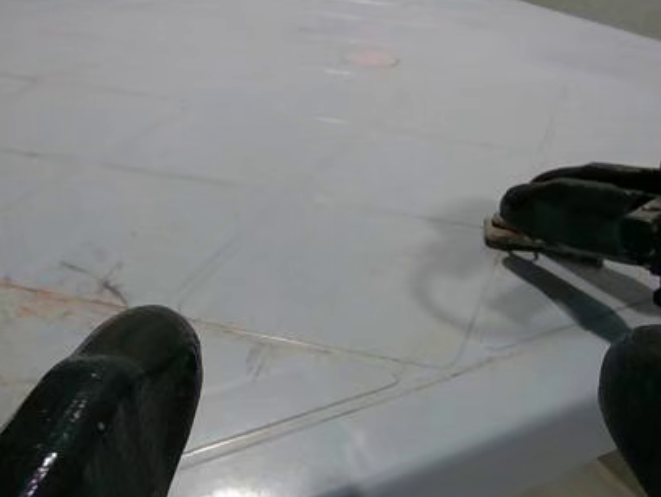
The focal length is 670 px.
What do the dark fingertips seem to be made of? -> Shiny black rubber or plastic
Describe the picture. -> Dark, rounded gripper fingers are seen over a pale, marked surface with thin lines across it, and another dark mechanical part reaches in from the right.
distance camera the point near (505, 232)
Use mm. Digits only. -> 305
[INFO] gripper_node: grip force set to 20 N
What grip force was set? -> 20 N
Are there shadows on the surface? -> Yes, there are shadows on the surface.
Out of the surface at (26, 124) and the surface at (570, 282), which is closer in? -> surface at (570, 282)
